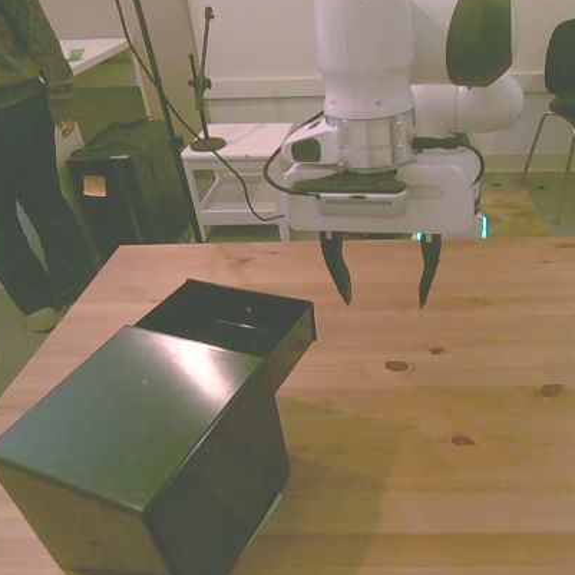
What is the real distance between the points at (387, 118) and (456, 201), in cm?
10.5
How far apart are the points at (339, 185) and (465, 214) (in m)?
0.129
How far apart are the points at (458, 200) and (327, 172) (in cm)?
12.9
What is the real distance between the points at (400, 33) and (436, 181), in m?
0.135
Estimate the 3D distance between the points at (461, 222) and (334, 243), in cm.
13.8
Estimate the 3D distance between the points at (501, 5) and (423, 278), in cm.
27.1
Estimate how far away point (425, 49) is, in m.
0.531
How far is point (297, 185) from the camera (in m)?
0.571
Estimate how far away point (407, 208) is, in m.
0.559
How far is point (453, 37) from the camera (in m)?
0.518
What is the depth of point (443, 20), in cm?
51.7
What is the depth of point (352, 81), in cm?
48.5
